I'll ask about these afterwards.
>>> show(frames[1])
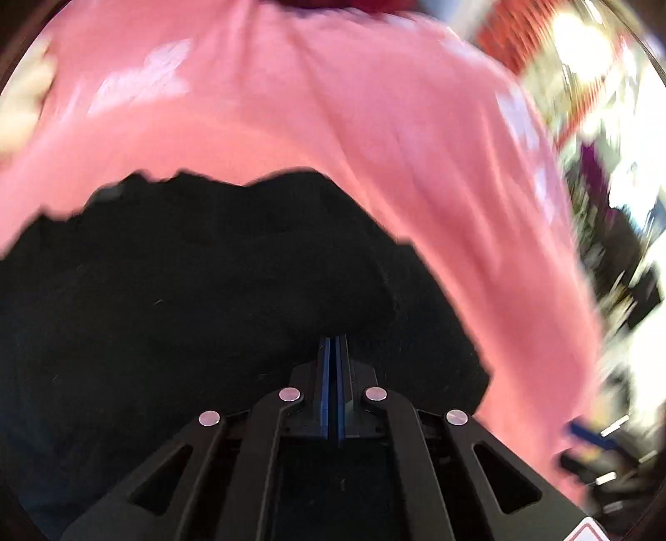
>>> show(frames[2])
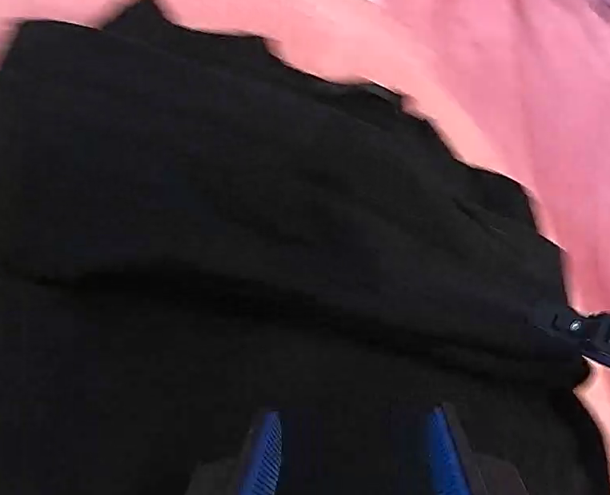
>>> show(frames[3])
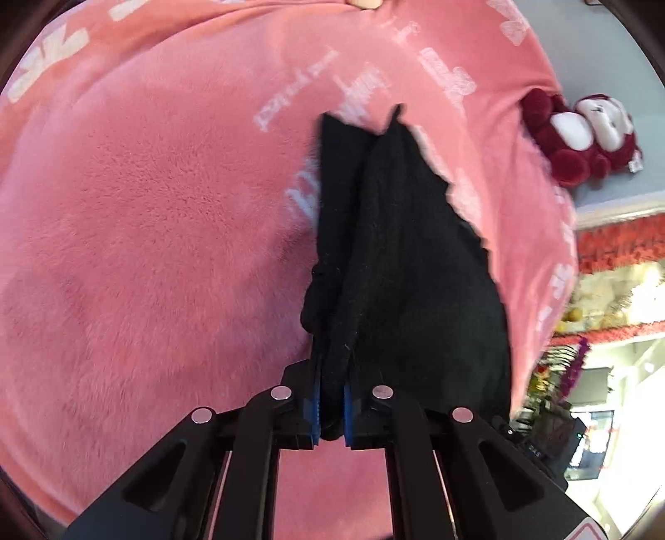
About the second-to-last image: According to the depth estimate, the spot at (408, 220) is 9.8 inches from the camera.
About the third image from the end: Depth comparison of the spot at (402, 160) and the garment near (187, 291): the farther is the spot at (402, 160).
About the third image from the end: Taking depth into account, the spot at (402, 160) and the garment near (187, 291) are 11.0 inches apart.
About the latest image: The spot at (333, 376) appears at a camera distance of 3.6 inches.
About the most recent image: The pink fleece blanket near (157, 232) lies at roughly 4.2 inches from the camera.
